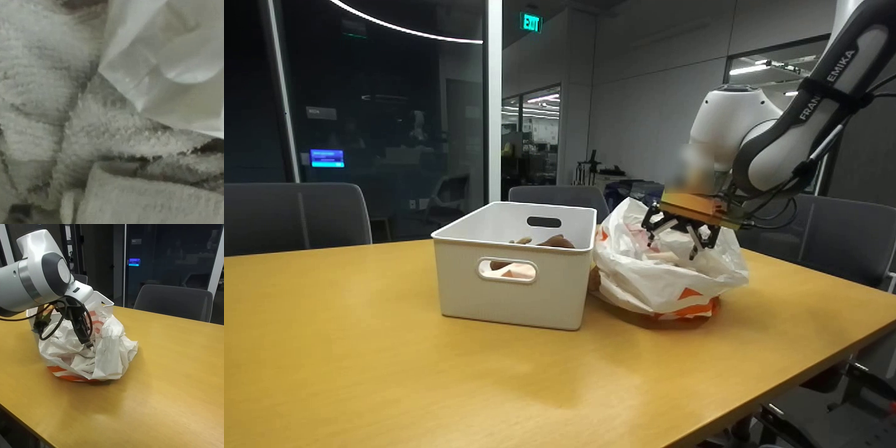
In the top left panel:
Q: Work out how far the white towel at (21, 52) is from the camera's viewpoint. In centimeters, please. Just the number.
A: 19.2
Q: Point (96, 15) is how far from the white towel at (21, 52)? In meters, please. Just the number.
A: 0.038
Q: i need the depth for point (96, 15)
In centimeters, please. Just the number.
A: 17.3
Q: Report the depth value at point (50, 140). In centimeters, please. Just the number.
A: 21.2
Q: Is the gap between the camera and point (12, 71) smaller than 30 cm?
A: Yes.
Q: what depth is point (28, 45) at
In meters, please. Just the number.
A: 0.190
